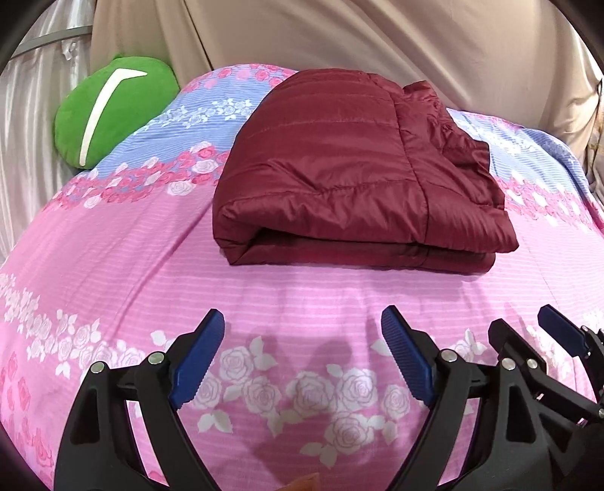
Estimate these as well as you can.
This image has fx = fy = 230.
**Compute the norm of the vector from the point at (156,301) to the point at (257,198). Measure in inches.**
4.1

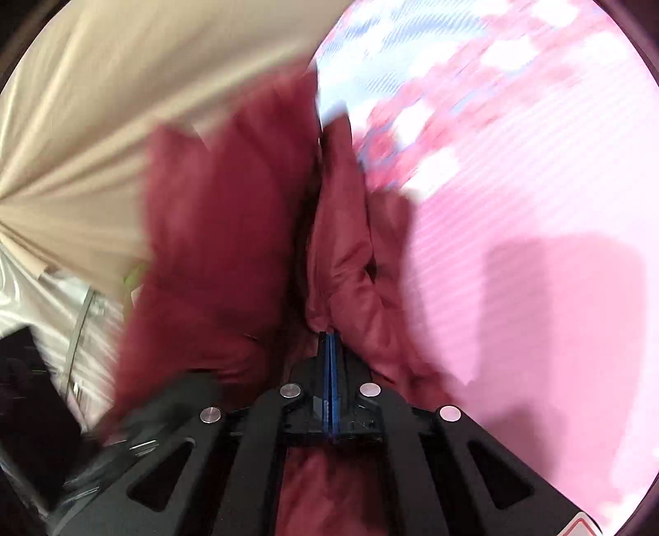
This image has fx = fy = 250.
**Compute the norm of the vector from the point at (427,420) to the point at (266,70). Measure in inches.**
17.7

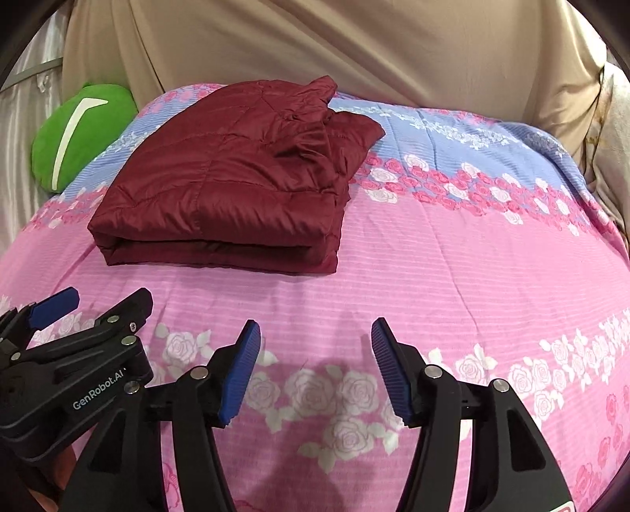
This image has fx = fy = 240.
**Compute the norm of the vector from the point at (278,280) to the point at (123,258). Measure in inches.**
6.3

